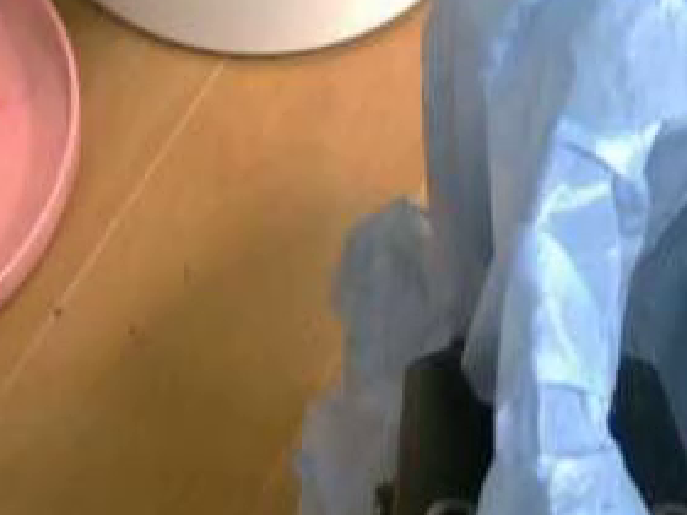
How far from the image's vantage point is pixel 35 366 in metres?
0.45

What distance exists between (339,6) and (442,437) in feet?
1.35

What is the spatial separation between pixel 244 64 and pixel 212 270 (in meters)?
0.11

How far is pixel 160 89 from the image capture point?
515 mm

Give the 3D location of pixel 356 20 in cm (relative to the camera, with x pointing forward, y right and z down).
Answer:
(51.3, 1.1, -11.2)

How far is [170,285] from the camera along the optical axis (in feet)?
1.53

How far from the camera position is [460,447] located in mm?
109

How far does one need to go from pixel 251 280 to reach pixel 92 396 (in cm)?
9.8

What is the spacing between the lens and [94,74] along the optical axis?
51.8 centimetres

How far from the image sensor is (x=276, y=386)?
44.5 cm

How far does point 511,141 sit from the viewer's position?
0.10 meters

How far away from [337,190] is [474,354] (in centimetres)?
38.0

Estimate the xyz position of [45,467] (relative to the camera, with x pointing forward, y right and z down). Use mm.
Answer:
(428, -153, 83)

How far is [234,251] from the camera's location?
1.560 ft

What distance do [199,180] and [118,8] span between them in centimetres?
10.0

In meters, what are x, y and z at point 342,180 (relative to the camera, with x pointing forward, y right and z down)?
(0.494, 0.001, -0.035)

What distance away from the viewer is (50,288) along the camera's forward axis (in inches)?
18.34
